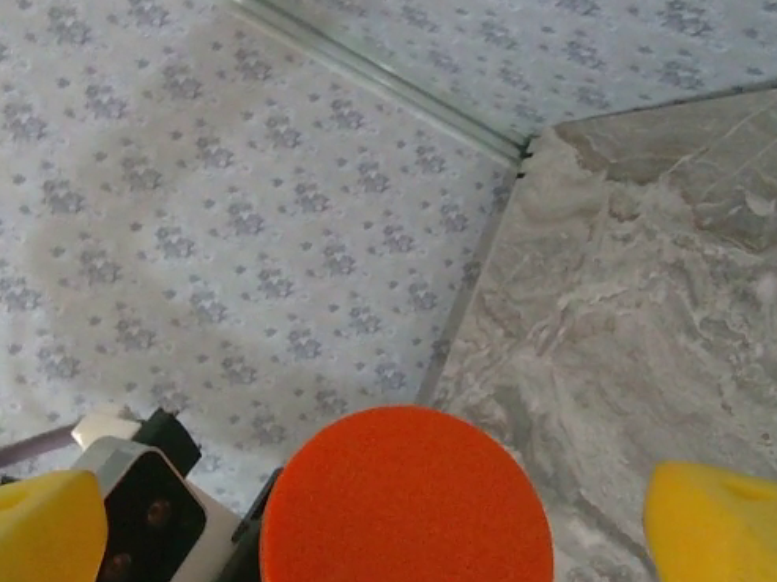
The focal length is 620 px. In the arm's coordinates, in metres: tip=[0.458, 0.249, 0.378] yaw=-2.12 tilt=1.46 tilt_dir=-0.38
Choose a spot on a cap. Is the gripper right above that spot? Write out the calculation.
Cap: pixel (405, 522)
Where the gripper would land: (494, 536)
Error right in the picture ≈ -0.009 m
Error up in the picture ≈ 0.004 m
Picture right, in the arm's axes = (cos(yaw), sin(yaw)) = (cos(-2.12), sin(-2.12)) = (-0.522, -0.853)
Picture up, in the arm's axes = (-sin(yaw), cos(yaw)) = (0.853, -0.522)
Move = error right × picture right + error up × picture up = -0.009 × (-0.522, -0.853) + 0.004 × (0.853, -0.522) = (0.008, 0.006) m
Target = tip + move = (0.458, 0.249) + (0.008, 0.006) = (0.466, 0.255) m
Distance to move = √(0.008² + 0.006²) = 0.010 m
Lined up (within 0.02 m)? 0.010 < 0.02, so yes
